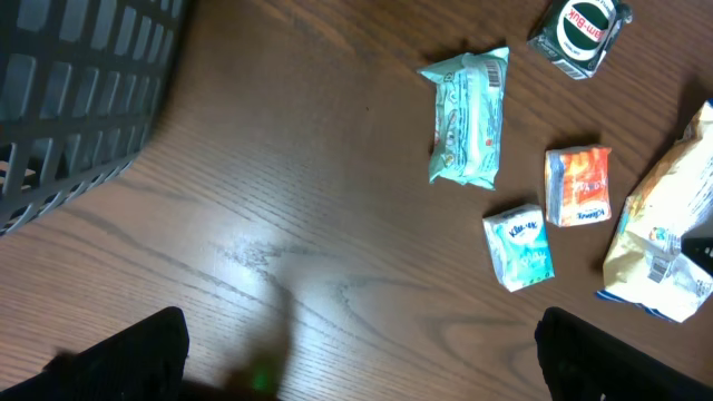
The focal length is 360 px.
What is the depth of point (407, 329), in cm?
38.8
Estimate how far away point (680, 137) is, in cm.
36.4
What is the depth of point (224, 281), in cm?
36.0
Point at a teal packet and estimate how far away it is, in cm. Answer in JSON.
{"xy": [466, 77], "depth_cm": 30.1}
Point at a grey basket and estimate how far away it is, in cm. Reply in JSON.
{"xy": [87, 49], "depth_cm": 16.9}
